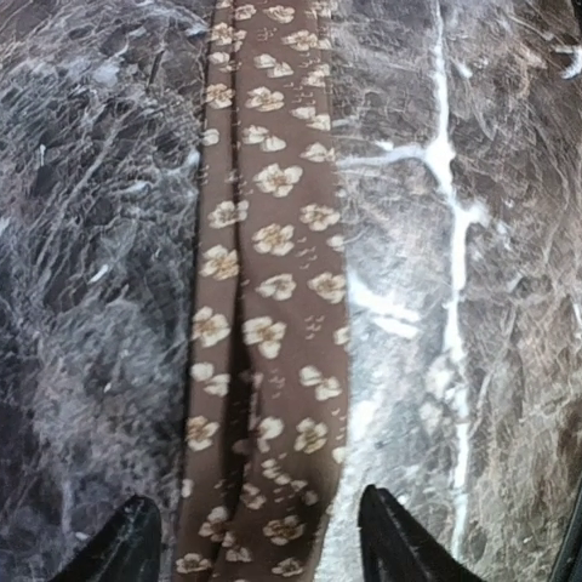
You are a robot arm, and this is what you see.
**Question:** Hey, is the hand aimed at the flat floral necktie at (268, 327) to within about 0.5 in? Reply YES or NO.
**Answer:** NO

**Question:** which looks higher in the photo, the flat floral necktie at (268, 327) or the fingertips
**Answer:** the flat floral necktie at (268, 327)

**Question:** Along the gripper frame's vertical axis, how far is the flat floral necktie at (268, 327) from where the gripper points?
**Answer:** 1.0 in up

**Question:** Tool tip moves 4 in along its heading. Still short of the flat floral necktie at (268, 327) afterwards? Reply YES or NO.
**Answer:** NO

